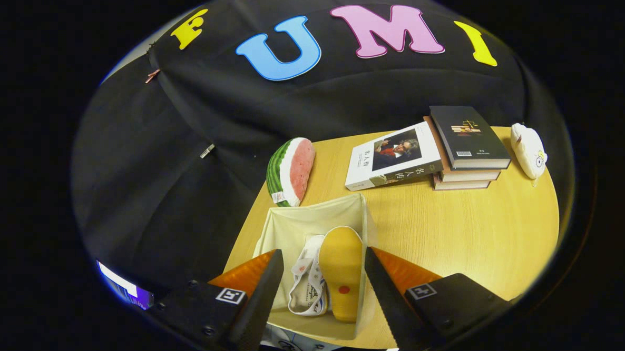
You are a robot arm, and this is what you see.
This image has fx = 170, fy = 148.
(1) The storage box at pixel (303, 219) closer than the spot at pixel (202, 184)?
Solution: yes
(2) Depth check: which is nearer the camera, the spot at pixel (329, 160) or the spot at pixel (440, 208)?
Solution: the spot at pixel (440, 208)
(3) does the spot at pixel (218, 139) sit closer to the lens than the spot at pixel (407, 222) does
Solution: no
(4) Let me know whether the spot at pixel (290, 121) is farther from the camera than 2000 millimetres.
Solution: no
